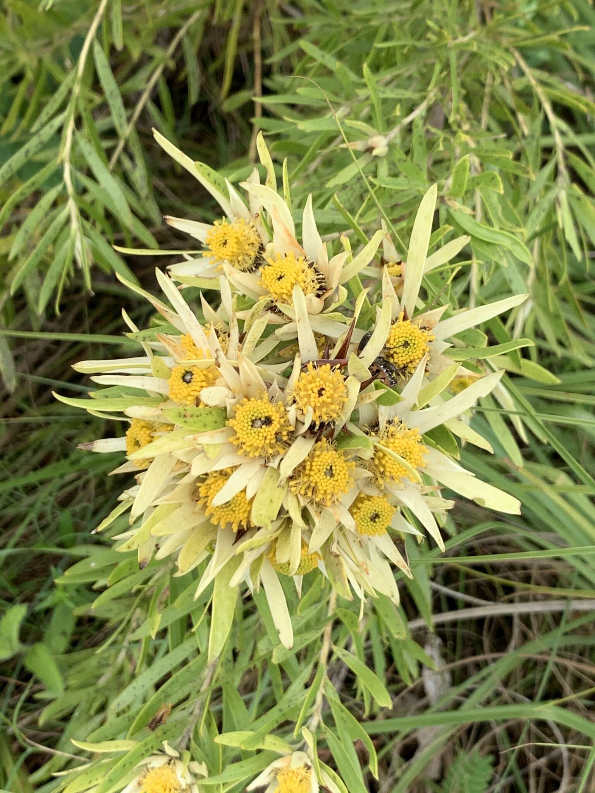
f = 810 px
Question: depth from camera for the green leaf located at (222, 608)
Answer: 19.9 cm

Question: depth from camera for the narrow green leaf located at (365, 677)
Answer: 24.2 cm

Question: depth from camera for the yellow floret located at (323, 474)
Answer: 18.7 cm

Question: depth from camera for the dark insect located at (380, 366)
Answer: 20.2 cm

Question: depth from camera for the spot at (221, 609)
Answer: 19.9 cm

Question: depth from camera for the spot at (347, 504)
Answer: 19.5 cm

